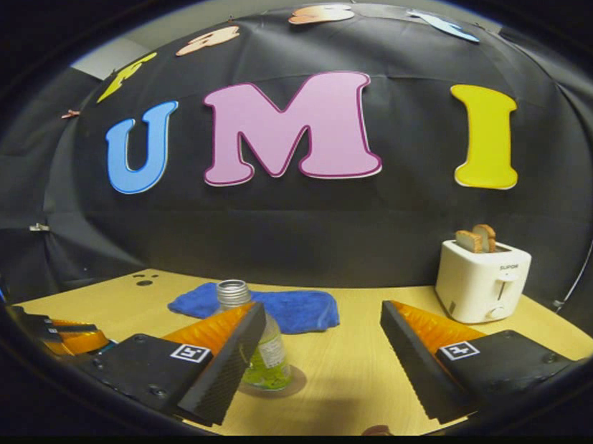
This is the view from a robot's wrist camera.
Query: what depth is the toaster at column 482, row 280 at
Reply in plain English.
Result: The toaster at column 482, row 280 is at a depth of 26.4 cm.
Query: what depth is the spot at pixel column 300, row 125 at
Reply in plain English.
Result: The spot at pixel column 300, row 125 is at a depth of 41.0 cm.
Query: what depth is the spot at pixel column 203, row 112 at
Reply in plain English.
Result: The spot at pixel column 203, row 112 is at a depth of 44.7 cm.
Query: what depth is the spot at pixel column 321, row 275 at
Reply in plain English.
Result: The spot at pixel column 321, row 275 is at a depth of 50.5 cm.
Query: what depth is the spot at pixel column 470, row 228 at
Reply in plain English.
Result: The spot at pixel column 470, row 228 is at a depth of 39.2 cm.
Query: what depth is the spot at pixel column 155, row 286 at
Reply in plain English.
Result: The spot at pixel column 155, row 286 is at a depth of 55.2 cm.
